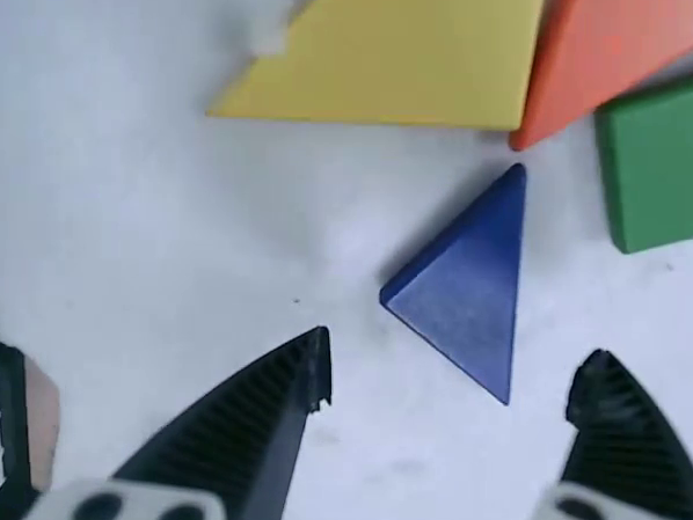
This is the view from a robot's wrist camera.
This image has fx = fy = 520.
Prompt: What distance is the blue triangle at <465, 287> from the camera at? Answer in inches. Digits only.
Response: 6.1

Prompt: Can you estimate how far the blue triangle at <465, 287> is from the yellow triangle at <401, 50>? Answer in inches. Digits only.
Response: 2.7

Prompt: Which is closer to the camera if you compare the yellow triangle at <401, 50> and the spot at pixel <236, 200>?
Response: yellow triangle at <401, 50>

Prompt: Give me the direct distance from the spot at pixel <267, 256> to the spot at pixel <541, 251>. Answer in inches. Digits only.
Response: 3.2

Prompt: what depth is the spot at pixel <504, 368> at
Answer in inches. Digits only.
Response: 6.7

